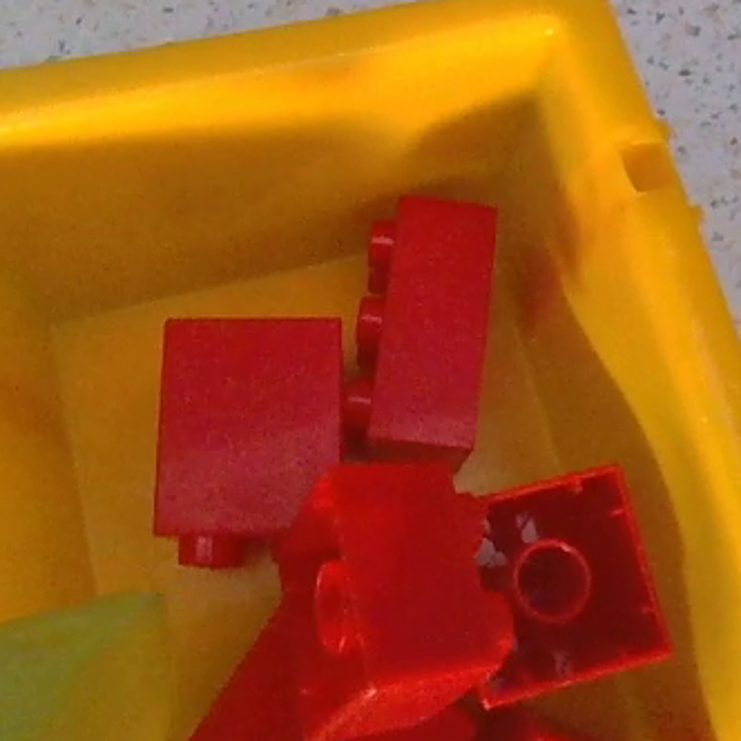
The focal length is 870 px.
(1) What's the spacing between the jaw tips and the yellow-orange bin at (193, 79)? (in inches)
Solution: 3.3
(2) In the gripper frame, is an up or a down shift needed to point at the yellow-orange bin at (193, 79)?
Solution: up
